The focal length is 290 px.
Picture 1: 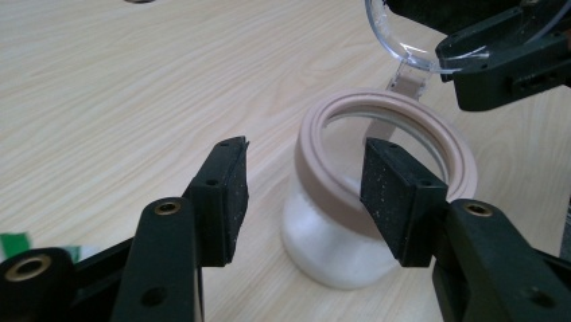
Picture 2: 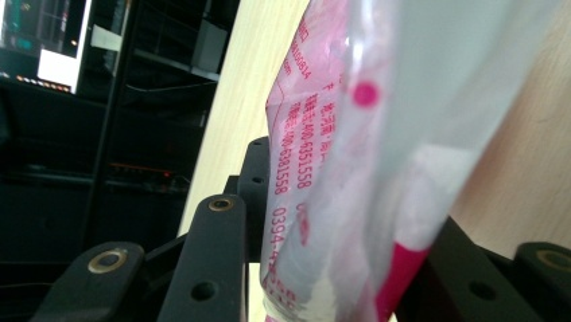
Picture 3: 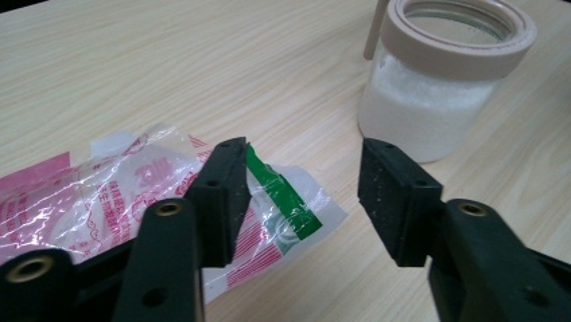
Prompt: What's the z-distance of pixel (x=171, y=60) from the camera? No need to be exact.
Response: 12 inches

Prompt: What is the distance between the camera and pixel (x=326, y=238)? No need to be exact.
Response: 7 inches

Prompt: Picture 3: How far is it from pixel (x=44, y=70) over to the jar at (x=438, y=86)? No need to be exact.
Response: 14 inches

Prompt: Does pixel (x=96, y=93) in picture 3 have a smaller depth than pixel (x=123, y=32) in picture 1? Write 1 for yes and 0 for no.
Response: 1

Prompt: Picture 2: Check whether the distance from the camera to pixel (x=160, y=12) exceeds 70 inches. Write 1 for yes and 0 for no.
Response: 0

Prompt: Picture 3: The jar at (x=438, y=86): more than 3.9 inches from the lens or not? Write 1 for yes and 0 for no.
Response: 1

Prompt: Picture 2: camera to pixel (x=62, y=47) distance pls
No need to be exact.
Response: 65 inches

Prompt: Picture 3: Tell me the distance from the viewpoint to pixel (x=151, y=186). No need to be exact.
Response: 6 inches

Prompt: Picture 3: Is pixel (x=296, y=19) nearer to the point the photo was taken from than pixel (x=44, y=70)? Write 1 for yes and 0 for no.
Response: 0

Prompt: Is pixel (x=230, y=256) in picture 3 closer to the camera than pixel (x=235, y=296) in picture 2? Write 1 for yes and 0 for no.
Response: 0

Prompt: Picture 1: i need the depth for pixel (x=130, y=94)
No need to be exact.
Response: 10 inches

